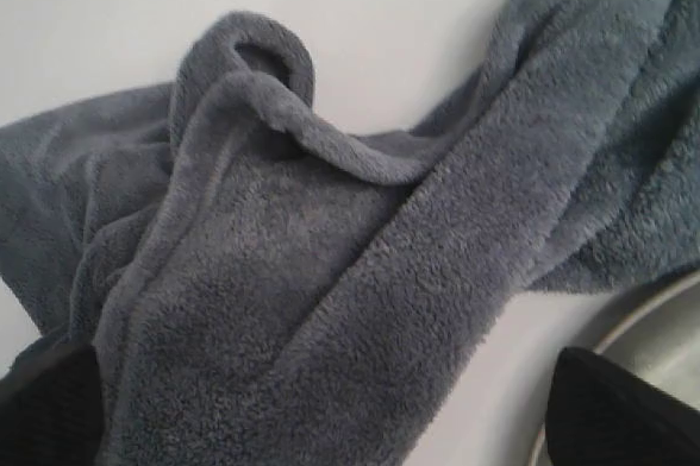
Would the gripper still be short of the towel at 286,283 after advancing 5 cm in the direction it points? Reply YES or NO.

YES

camera to the plate at 656,342 distance pls
A rough figure will do.

22 cm

What's the horizontal offset of the plate at 656,342 from the tool tip in this view? A rough figure will do.

right by 13 cm

Which side would I find the towel at 286,283 on relative to my fingers, left or right?

left

